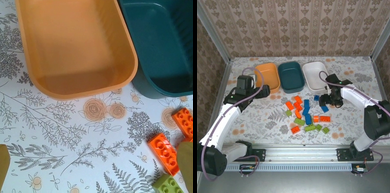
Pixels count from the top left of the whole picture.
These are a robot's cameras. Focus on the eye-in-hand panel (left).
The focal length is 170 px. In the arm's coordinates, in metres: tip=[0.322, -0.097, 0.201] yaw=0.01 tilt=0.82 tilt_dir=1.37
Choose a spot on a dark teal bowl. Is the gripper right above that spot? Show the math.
Dark teal bowl: pixel (171, 41)
Going straight down, the gripper lands at: (67, 150)
Error right in the image ~ 0.219 m
Error up in the image ~ 0.223 m
Image right, in the arm's axes = (cos(yaw), sin(yaw)) = (cos(0.01), sin(0.01)) = (1.000, 0.010)
Image up, in the arm's axes = (-sin(yaw), cos(yaw)) = (-0.010, 1.000)
Move = error right * image right + error up * image up = 0.219 * (1.000, 0.010) + 0.223 * (-0.010, 1.000) = (0.217, 0.225) m
New position = tip + move = (0.322, -0.097) + (0.217, 0.225) = (0.539, 0.128) m
Distance to move = sqrt(0.217**2 + 0.225**2) = 0.313 m
Lined up (within 0.02 m)? 0.313 >= 0.02, so no
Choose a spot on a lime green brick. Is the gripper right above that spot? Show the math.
Lime green brick: pixel (167, 185)
Going straight down, the gripper lands at: (67, 150)
Error right in the image ~ 0.151 m
Error up in the image ~ -0.054 m
Image right, in the arm's axes = (cos(yaw), sin(yaw)) = (cos(0.01), sin(0.01)) = (1.000, 0.010)
Image up, in the arm's axes = (-sin(yaw), cos(yaw)) = (-0.010, 1.000)
Move = error right * image right + error up * image up = 0.151 * (1.000, 0.010) + (-0.054) * (-0.010, 1.000) = (0.152, -0.052) m
New position = tip + move = (0.322, -0.097) + (0.152, -0.052) = (0.474, -0.149) m
Distance to move = sqrt(0.152**2 + (-0.052)**2) = 0.161 m
Lined up (within 0.02 m)? 0.161 >= 0.02, so no
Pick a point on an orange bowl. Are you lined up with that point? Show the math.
Orange bowl: pixel (76, 41)
Going straight down, the gripper lands at: (67, 150)
Error right in the image ~ 0.009 m
Error up in the image ~ 0.198 m
Image right, in the arm's axes = (cos(yaw), sin(yaw)) = (cos(0.01), sin(0.01)) = (1.000, 0.010)
Image up, in the arm's axes = (-sin(yaw), cos(yaw)) = (-0.010, 1.000)
Move = error right * image right + error up * image up = 0.009 * (1.000, 0.010) + 0.198 * (-0.010, 1.000) = (0.007, 0.198) m
New position = tip + move = (0.322, -0.097) + (0.007, 0.198) = (0.329, 0.101) m
Distance to move = sqrt(0.007**2 + 0.198**2) = 0.198 m
Lined up (within 0.02 m)? 0.198 >= 0.02, so no
